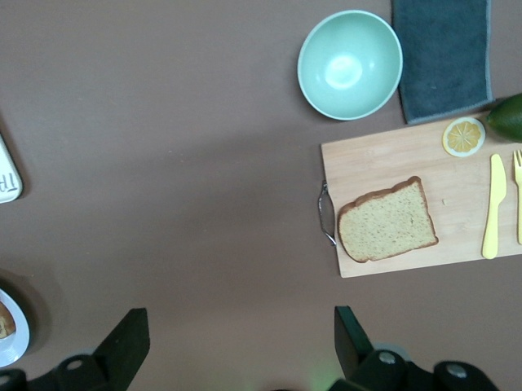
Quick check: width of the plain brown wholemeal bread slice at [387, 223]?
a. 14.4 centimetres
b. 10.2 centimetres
a. 14.4 centimetres
